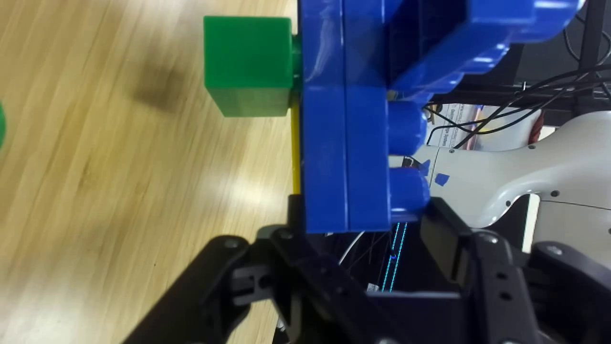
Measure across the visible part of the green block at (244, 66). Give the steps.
True size ~ 3.3 cm
Edge pixels: (205, 66), (293, 66)
Size in the image = 293 - 205 = 88 px
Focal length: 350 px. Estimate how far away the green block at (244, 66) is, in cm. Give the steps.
Depth = focal length * true size / size in the image = 350 * 3.3 / 88 = 13.1 cm
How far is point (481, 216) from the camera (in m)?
0.48
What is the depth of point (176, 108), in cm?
19.9
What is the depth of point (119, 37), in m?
0.16
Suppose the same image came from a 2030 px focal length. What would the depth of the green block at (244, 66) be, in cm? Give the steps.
Depth = focal length * true size / size in the image = 2030 * 3.3 / 88 = 76.1 cm
